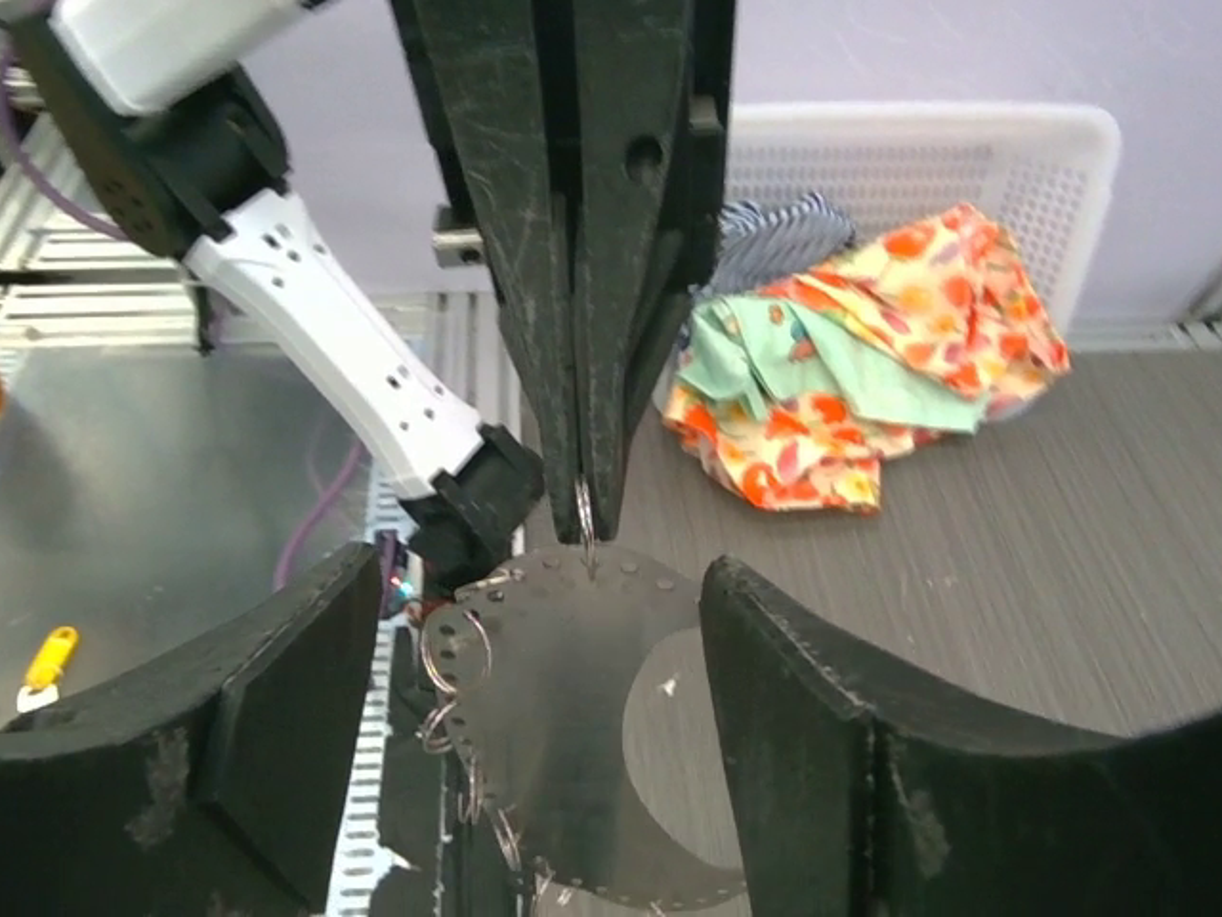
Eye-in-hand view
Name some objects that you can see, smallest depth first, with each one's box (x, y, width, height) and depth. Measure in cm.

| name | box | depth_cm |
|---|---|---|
| yellow key | [25, 627, 53, 65] | 58.6 |
| orange floral cloth | [664, 204, 405, 308] | 65.3 |
| white plastic basket | [727, 103, 394, 229] | 66.2 |
| light green cloth | [676, 296, 313, 138] | 68.0 |

